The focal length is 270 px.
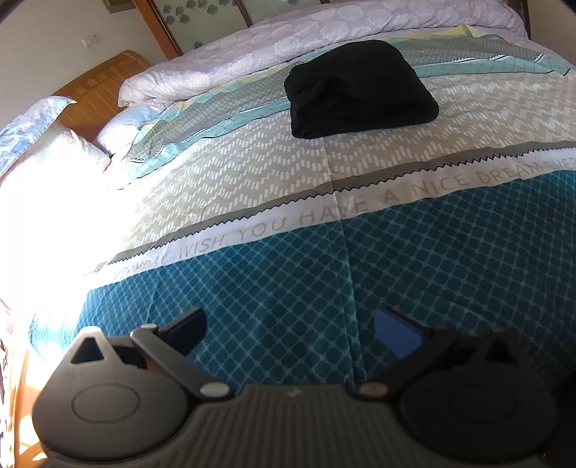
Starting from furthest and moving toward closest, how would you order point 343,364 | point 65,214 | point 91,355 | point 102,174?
point 102,174, point 65,214, point 343,364, point 91,355

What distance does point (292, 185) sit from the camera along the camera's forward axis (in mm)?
310

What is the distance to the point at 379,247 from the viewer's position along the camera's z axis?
216 mm

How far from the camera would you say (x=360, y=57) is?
1.037ft

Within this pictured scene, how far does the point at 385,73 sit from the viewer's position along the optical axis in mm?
297

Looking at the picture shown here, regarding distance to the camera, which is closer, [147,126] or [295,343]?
[295,343]

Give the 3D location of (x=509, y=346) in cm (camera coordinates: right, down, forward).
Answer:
(7.5, 3.5, 6.7)

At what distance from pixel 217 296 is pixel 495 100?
0.48 metres

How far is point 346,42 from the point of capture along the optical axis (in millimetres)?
734

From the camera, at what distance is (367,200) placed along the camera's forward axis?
0.25 meters

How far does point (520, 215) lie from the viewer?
0.584ft

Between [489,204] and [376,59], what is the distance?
0.27m

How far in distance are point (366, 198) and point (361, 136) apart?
0.410 feet

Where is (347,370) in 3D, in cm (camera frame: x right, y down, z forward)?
(3.4, 8.1, 16.2)

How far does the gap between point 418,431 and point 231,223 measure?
287mm

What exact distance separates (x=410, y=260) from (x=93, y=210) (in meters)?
0.75

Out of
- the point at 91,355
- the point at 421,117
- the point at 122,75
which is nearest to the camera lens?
the point at 91,355

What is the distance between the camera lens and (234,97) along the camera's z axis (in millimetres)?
622

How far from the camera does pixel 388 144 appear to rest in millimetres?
294

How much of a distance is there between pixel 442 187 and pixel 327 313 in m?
0.17

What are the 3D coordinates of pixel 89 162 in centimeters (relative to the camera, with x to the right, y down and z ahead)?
(-70.5, -29.3, 68.3)

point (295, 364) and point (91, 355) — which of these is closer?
point (91, 355)

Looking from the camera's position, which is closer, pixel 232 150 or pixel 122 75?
pixel 232 150
